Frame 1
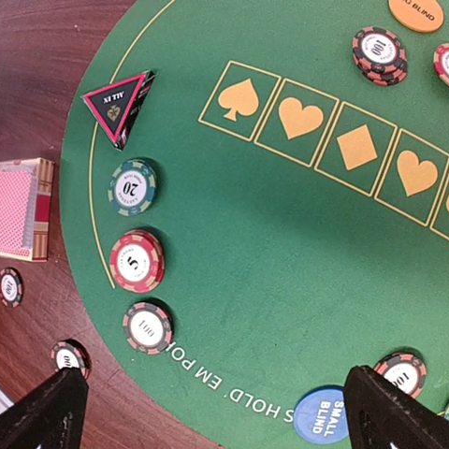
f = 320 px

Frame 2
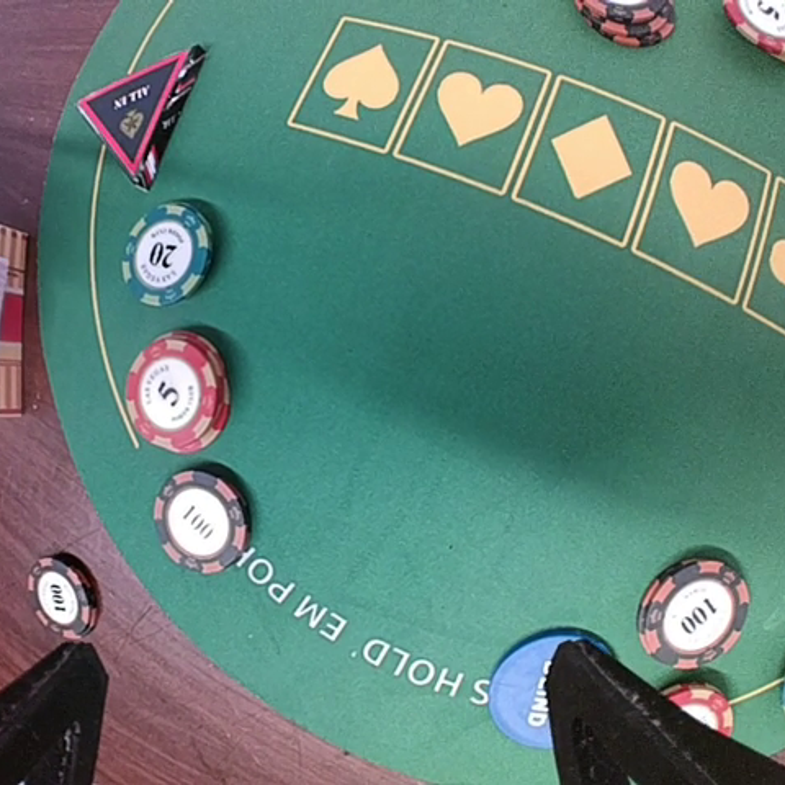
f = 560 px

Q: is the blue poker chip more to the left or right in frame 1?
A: left
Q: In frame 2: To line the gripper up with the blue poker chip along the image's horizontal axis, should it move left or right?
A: left
